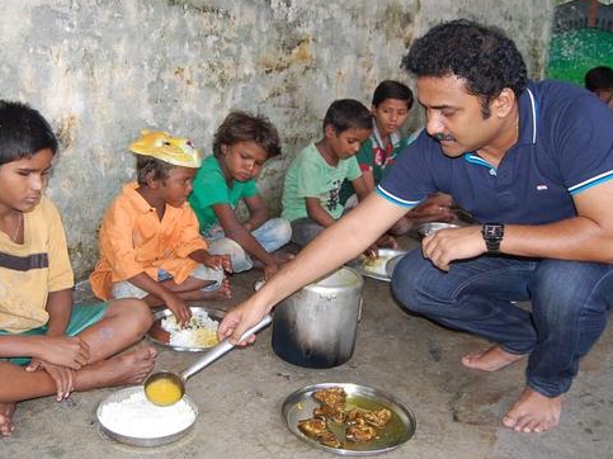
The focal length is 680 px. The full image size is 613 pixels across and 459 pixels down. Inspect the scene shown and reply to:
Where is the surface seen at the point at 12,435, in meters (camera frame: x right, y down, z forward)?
(-0.97, 0.68, 2.19)

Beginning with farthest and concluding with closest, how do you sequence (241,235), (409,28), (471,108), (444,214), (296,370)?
1. (409,28)
2. (444,214)
3. (241,235)
4. (296,370)
5. (471,108)

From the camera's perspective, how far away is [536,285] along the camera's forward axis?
94.7 inches

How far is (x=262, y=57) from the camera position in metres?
4.19

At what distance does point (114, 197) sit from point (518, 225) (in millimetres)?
2075

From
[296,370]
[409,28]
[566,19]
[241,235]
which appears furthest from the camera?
[566,19]

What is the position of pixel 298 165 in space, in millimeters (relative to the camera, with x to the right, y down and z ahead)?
(-47, -391, 4116)

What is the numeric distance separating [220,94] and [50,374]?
213 centimetres

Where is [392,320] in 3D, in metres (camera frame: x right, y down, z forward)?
(0.42, 0.45, 3.36)

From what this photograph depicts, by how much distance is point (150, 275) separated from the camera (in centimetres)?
313

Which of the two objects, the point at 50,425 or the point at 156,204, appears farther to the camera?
the point at 156,204

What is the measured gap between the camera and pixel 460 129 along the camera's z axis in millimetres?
2146

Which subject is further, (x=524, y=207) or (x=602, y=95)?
(x=602, y=95)

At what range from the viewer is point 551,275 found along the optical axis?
235cm

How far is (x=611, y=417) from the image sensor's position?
2.60 meters

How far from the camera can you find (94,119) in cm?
326

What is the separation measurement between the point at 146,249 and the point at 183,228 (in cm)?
22

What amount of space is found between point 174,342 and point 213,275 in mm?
561

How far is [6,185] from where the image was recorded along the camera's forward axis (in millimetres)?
2194

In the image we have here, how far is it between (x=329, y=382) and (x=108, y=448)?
2.92 feet

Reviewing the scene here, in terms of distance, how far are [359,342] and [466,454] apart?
2.87 feet

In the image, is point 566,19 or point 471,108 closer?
point 471,108

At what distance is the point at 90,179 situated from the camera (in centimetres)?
333
